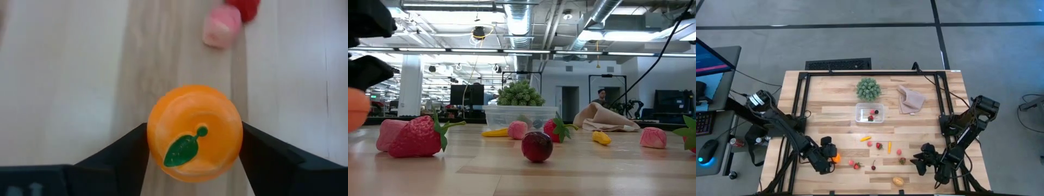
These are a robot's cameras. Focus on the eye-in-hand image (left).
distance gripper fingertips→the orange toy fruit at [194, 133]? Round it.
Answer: The distance from the fingertips to the orange toy fruit at [194, 133] is 3 cm.
